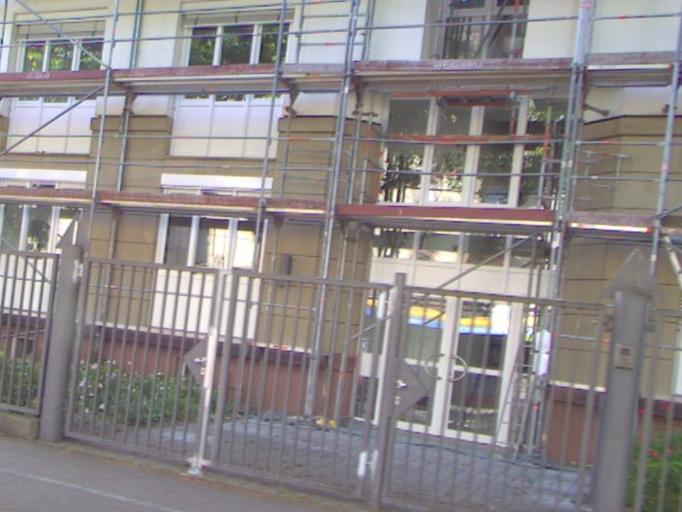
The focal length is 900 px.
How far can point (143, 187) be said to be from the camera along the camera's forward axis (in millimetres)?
15885

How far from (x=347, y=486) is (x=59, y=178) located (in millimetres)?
9915

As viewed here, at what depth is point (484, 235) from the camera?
14.2m

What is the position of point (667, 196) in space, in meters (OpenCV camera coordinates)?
(4.25, -0.72, 13.09)

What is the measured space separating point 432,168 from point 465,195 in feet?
2.26

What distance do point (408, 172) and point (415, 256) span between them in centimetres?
144

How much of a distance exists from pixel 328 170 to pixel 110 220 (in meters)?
4.17

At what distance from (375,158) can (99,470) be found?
8.27m

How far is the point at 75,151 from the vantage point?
16.7 meters

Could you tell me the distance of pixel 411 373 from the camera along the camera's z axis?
316 inches

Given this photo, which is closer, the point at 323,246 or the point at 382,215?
the point at 382,215

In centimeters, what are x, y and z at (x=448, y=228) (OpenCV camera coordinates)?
(148, -37, 1355)

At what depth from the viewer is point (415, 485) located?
962 cm

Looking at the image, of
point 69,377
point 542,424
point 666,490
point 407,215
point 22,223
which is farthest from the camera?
point 22,223

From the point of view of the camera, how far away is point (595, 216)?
40.8 ft

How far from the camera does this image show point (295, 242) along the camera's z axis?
14.8 metres

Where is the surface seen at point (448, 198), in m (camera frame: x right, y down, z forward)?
(1.73, -0.91, 15.82)

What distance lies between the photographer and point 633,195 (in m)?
13.4

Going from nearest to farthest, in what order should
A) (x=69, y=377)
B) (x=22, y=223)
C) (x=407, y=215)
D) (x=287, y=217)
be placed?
(x=69, y=377) → (x=407, y=215) → (x=287, y=217) → (x=22, y=223)

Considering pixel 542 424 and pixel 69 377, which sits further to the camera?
pixel 542 424

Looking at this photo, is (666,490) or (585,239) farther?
(585,239)

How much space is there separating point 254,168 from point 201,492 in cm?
812

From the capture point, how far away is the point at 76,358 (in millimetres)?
9112
